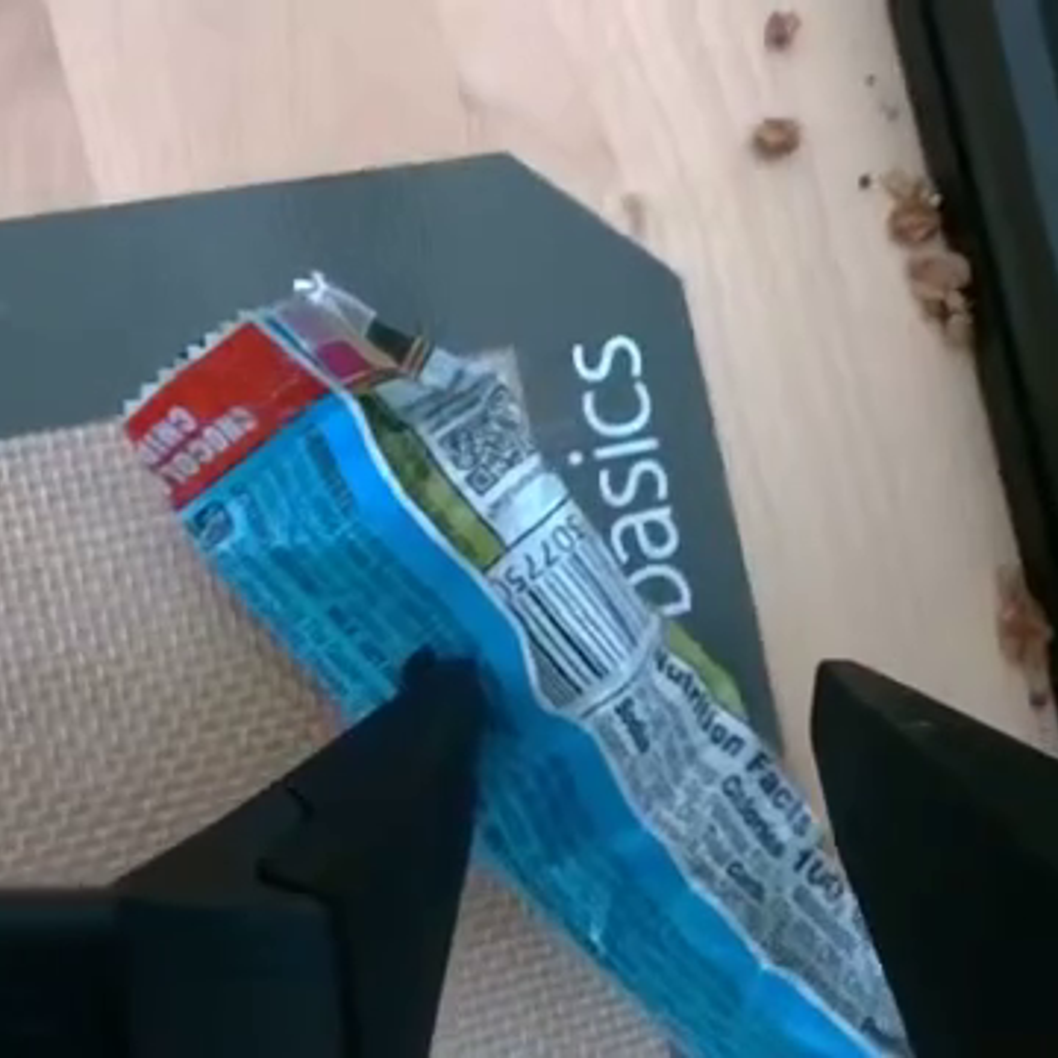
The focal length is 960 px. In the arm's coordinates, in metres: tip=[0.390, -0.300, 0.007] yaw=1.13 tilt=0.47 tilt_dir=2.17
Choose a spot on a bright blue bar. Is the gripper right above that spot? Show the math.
Bright blue bar: at (498, 662)
Going straight down, the gripper lands at: (621, 686)
Gap right in the picture ≈ -0.020 m
Gap up in the picture ≈ 0.006 m
Picture right, in the arm's axes = (cos(yaw), sin(yaw)) = (cos(1.13), sin(1.13)) = (0.427, 0.904)
Picture up, in the arm's axes = (-sin(yaw), cos(yaw)) = (-0.904, 0.427)
Move = gap right × picture right + gap up × picture up = -0.020 × (0.427, 0.904) + 0.006 × (-0.904, 0.427) = (-0.014, -0.016) m
Goal = tip + move = (0.390, -0.300) + (-0.014, -0.016) = (0.376, -0.316) m
Distance to move = √((-0.014)² + (-0.016)²) = 0.021 m
Lined up (within 0.02 m)? 0.021 ≥ 0.02, so no
